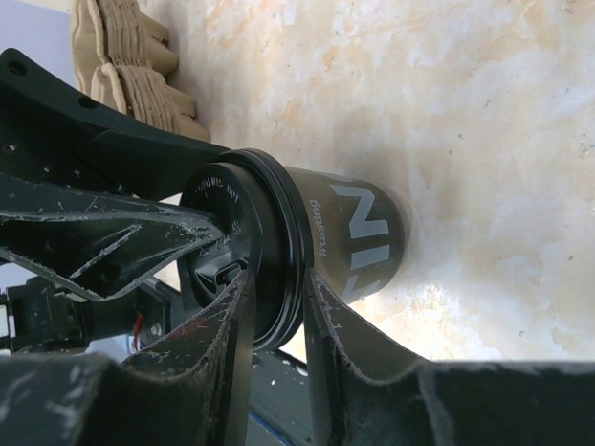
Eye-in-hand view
Prompt: Is the cup near (358, 231) less than 9.9 centimeters from where the fingers end?
Response: yes

Prompt: How much distance separates the camera from the lid near (273, 216)? Report lengths in cm. Just the number.
Response: 16.3

Prompt: By how much, and which way, is the lid near (273, 216) off to the side of the gripper? Report lengths in cm.
Response: left 0.3

